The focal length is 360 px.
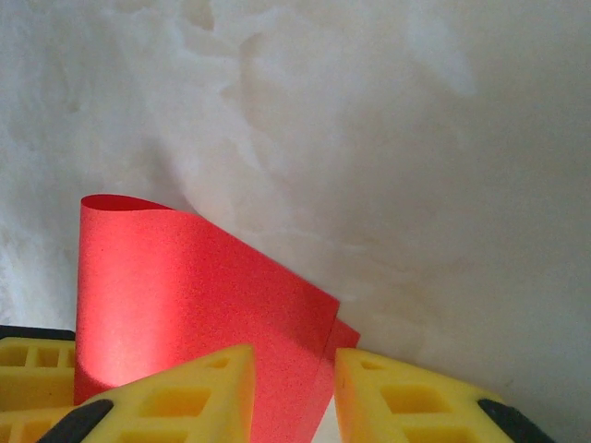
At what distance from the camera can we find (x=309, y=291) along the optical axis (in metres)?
0.094

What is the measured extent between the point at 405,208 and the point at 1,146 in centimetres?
24.4

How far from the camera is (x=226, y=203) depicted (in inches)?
4.21

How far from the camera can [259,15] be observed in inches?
3.46

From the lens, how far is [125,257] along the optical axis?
112 millimetres

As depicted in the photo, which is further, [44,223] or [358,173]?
[44,223]

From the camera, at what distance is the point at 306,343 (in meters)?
0.097

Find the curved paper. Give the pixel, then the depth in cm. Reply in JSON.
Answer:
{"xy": [176, 287], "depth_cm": 11.4}

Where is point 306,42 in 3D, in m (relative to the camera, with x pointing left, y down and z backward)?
(-0.002, -0.041, -0.082)

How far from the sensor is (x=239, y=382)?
7.1 centimetres

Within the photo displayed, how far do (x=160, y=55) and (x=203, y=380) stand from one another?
3.80 inches

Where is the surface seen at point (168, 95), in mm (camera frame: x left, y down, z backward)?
(40, -41, -114)

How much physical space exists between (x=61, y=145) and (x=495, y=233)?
179mm

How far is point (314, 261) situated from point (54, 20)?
15.0cm

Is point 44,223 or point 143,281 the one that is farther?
point 44,223

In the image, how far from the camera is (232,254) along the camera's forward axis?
0.107 meters

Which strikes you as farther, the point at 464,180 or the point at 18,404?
the point at 18,404

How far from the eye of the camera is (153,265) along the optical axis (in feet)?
0.370
